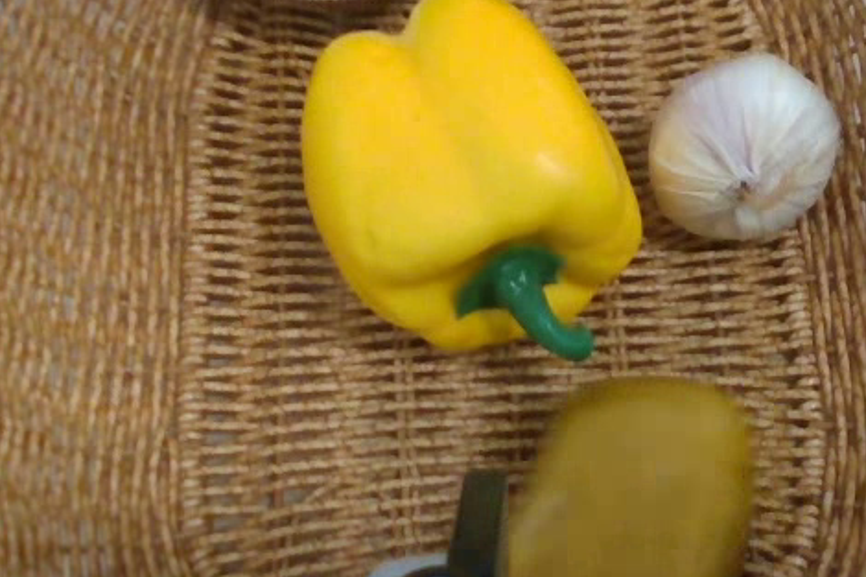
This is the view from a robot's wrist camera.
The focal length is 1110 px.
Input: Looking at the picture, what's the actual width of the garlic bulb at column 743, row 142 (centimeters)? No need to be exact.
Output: 5 cm
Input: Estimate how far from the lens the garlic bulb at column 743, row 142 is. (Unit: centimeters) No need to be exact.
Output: 28 cm
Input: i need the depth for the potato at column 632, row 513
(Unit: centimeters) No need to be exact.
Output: 26 cm
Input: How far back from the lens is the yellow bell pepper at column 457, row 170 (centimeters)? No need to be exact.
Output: 25 cm
